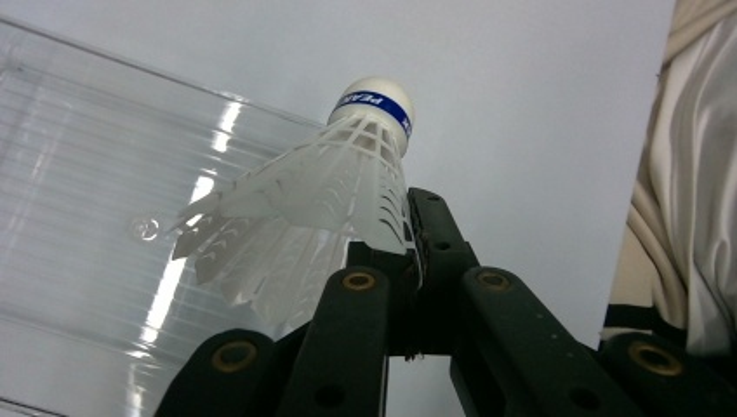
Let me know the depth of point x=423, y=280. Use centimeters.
Point x=423, y=280 sits about 8 centimeters away.
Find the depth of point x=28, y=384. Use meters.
I'd say 0.22 meters.
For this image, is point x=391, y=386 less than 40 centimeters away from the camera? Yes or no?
Yes.
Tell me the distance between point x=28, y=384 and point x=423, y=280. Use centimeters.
It comes to 27 centimeters.
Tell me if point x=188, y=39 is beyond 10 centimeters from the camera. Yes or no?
Yes.
